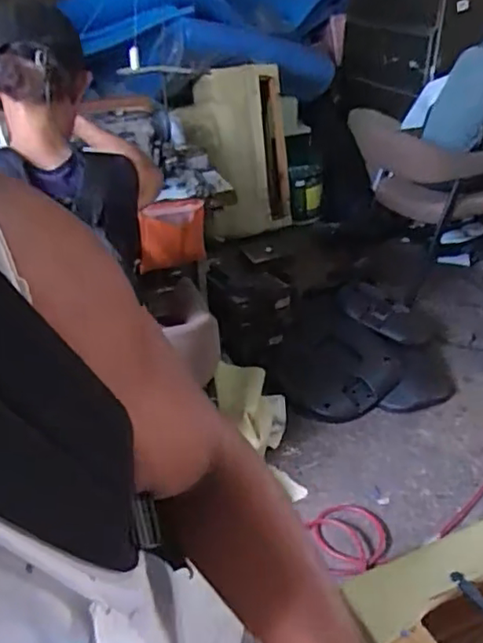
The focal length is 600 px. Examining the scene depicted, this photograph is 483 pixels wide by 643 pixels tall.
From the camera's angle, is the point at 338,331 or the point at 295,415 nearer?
the point at 295,415

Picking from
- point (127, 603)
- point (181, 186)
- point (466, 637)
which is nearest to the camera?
point (127, 603)

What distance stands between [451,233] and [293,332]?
44.80 inches

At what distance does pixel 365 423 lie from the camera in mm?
1929

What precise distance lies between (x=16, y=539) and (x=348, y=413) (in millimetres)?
1863

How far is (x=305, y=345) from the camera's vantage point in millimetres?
2114

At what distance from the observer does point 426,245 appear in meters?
2.846

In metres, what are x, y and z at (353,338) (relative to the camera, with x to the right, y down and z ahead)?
(0.399, 0.066, 2.135)

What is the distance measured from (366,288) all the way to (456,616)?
1513 millimetres

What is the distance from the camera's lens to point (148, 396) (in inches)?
10.26

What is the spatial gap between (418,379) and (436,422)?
187 mm

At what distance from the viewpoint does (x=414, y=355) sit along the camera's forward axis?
2.112 meters

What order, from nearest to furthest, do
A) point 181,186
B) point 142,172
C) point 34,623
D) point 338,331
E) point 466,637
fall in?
point 34,623, point 466,637, point 142,172, point 181,186, point 338,331

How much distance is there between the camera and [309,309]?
218.7cm

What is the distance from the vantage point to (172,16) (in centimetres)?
264.8

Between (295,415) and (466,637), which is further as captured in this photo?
(295,415)

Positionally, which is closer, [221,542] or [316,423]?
[221,542]

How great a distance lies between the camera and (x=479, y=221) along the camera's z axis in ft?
9.025

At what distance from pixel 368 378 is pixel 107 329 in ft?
6.290

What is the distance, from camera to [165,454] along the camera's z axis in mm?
290

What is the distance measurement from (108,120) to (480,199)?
1519 millimetres

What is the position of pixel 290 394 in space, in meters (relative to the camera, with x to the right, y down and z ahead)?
(0.169, 0.259, 2.052)

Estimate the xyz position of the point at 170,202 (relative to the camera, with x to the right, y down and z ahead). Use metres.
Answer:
(-0.202, -0.334, 1.732)
